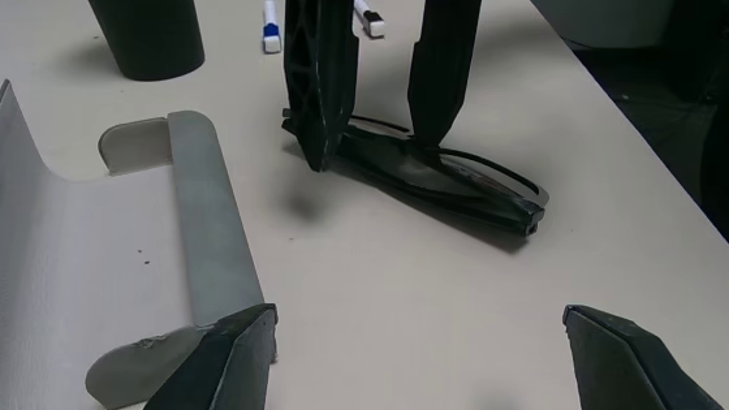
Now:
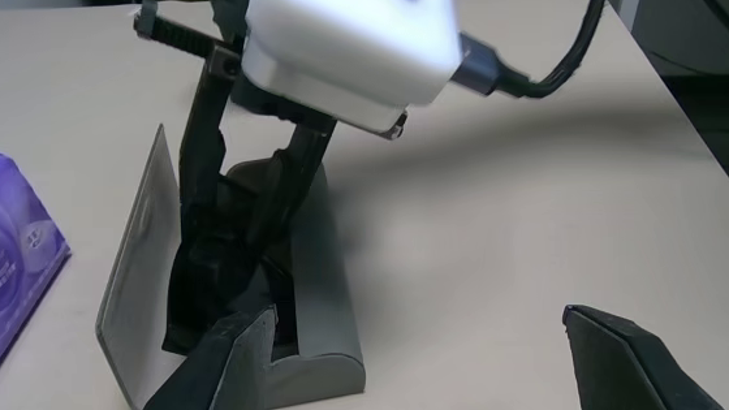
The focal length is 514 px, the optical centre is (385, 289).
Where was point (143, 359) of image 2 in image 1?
[1, 354]
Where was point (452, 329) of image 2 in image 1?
[368, 285]
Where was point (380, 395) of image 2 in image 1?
[295, 362]
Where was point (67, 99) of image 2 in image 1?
out of view
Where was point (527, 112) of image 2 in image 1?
hidden
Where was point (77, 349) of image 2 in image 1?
out of view
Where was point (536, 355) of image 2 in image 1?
[460, 303]
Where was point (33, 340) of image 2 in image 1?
out of view
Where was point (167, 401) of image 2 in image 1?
on the gripper
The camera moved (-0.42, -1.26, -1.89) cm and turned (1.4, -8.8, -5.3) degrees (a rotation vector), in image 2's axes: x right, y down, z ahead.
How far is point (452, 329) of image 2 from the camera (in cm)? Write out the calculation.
Match in image 1: (368, 285)
Lens distortion: small
With the camera's turn undone = (368, 285) rotated by (-1.4, 8.8, 5.3) degrees = (447, 300)
Disparity in y = 300 - 329 = -29 px
Pixels from centre = 300 - 289 = 11 px
Depth = (focal length * move down - pixels from centre * move ahead) / disparity = (514 * (-1.26) - 11 * (-1.89)) / (-29) = (-647.64 - (-20.79)) / (-29) = -626.85 / (-29) = 21.6 cm
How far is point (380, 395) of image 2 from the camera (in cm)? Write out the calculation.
Match in image 1: (295, 362)
Lens distortion: small
With the camera's turn undone = (295, 362) rotated by (-1.4, 8.8, 5.3) degrees = (368, 369)
Disparity in y = 369 - 395 = -26 px
Pixels from centre = 369 - 289 = 80 px
Depth = (focal length * move down - pixels from centre * move ahead) / disparity = (514 * (-1.26) - 80 * (-1.89)) / (-26) = (-647.64 - (-151.2)) / (-26) = -496.44 / (-26) = 19.1 cm
